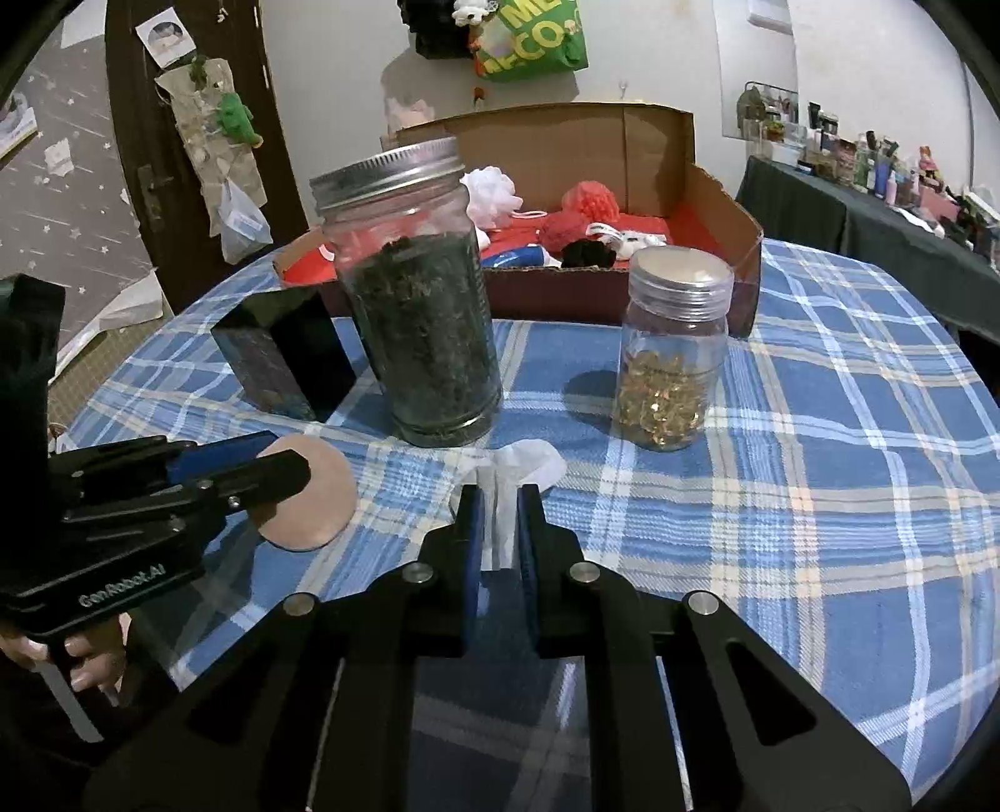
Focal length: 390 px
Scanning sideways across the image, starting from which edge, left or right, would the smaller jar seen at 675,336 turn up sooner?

right

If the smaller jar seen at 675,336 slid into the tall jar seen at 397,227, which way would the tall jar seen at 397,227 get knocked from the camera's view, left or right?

left

